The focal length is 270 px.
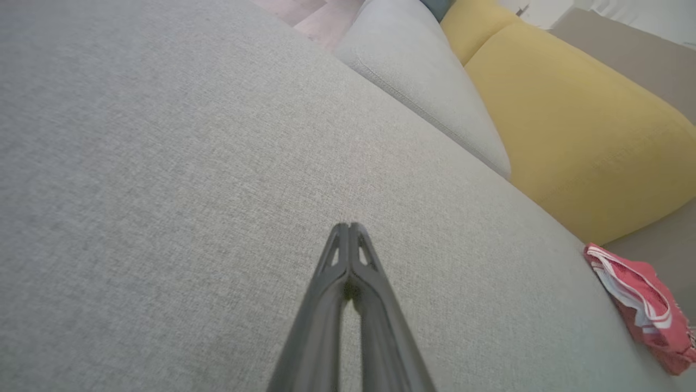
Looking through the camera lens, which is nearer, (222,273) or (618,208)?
(222,273)

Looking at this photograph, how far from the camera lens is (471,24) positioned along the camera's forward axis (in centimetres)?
164.3

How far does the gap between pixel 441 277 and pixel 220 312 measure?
0.17 metres

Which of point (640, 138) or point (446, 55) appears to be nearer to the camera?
point (640, 138)

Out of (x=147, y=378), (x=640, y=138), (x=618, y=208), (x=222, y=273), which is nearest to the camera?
(x=147, y=378)

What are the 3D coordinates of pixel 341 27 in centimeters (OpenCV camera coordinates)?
(-4.5, -124.5, 180.8)

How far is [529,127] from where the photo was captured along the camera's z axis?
32.07 inches

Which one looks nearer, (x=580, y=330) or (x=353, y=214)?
(x=353, y=214)

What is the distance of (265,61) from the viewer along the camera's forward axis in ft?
0.88

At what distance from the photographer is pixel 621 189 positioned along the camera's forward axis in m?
0.61

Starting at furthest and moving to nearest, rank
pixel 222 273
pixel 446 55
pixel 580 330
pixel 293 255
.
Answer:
pixel 446 55
pixel 580 330
pixel 293 255
pixel 222 273

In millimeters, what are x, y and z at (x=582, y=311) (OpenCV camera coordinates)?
(299, 132, 325)

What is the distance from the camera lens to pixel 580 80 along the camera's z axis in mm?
740

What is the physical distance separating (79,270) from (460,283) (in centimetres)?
25.0

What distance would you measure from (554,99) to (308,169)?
92.1 centimetres

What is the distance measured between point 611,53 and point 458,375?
61.35 inches

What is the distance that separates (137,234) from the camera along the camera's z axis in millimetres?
131

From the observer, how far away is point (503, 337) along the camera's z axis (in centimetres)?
22.4

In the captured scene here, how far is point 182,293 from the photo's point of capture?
0.13 meters

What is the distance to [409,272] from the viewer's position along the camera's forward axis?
0.21m

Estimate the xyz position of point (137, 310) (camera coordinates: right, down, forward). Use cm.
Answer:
(-9.6, 4.7, 11.8)

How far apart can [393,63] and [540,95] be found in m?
0.57

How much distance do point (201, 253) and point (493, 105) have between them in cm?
117.8
